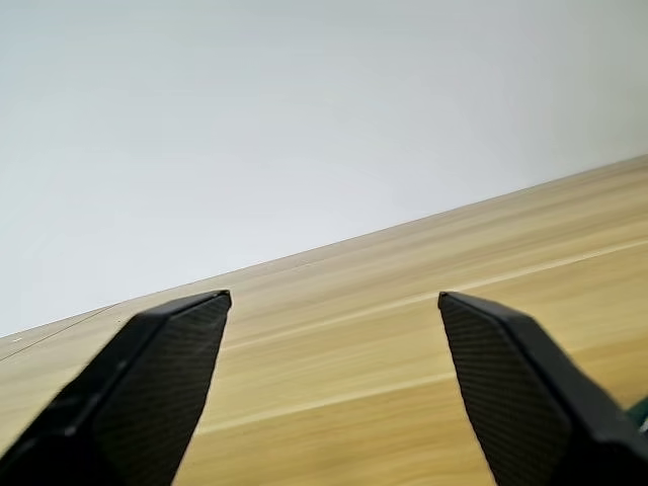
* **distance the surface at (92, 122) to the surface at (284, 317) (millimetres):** 481
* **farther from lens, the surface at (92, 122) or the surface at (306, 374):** surface at (92, 122)
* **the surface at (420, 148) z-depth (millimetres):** 568
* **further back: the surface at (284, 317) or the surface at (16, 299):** surface at (16, 299)
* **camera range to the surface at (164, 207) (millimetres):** 561
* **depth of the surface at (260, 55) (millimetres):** 506
